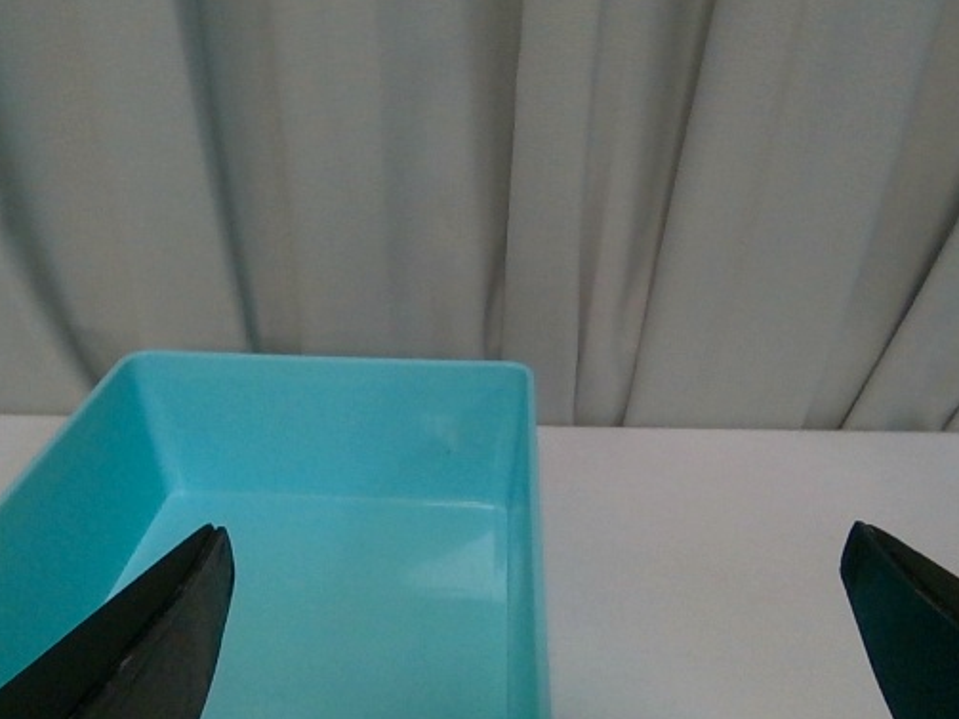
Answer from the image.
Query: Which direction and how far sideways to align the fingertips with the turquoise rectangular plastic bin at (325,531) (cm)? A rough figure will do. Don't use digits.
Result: Left: nine centimetres.
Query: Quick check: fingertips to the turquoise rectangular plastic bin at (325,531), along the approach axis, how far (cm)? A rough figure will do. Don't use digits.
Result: Twenty-seven centimetres.
